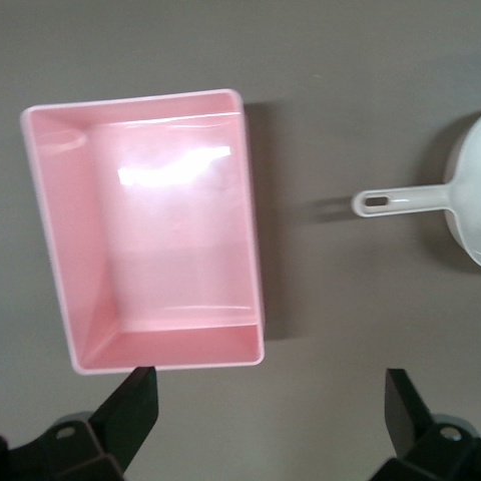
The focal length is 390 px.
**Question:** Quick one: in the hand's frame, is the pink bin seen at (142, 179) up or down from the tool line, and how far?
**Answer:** Up: 4.7 inches.

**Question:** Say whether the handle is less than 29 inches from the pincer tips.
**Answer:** Yep.

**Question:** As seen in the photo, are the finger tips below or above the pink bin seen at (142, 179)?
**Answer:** Below.

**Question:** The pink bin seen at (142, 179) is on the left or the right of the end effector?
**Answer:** Left.

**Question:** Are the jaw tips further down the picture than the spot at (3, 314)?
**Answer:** Yep.

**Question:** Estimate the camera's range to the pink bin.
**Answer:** 21.1 inches.

